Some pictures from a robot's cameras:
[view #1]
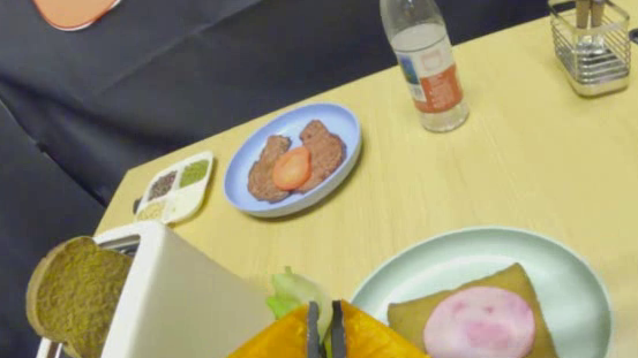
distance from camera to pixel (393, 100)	21.2 in
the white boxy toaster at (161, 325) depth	7.7 in
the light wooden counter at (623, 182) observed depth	10.6 in
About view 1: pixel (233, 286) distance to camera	11.3 in
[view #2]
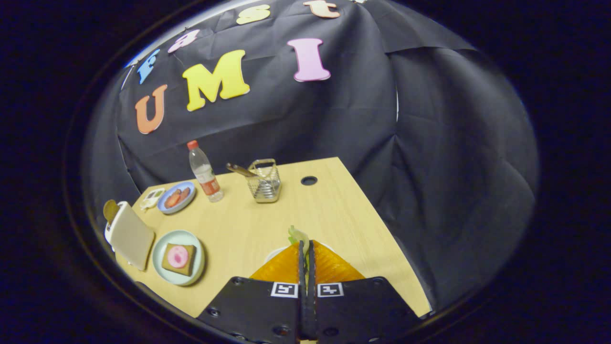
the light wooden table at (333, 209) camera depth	15.2 in
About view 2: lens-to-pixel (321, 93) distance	24.3 in
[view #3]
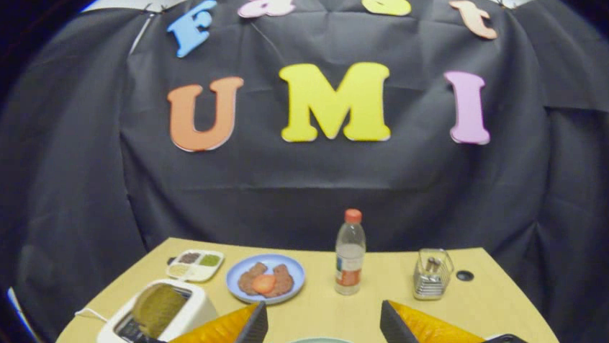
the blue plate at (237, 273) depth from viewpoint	21.4 in
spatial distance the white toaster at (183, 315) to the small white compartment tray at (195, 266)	15.4 in
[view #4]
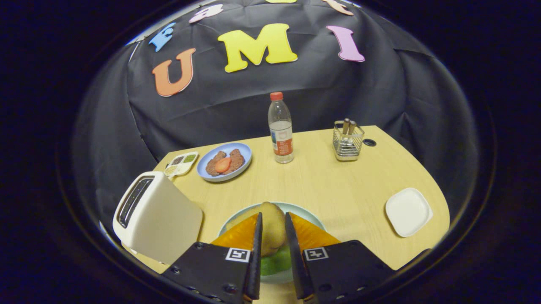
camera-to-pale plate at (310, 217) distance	9.2 in
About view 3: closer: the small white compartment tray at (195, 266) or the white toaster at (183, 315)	The white toaster
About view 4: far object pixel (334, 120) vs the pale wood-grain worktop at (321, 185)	Pixel (334, 120)
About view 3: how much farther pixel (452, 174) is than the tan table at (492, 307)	15.8 in
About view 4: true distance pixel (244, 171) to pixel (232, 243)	13.6 in
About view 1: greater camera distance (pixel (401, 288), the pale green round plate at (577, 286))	Pixel (401, 288)
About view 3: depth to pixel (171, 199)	32.2 in
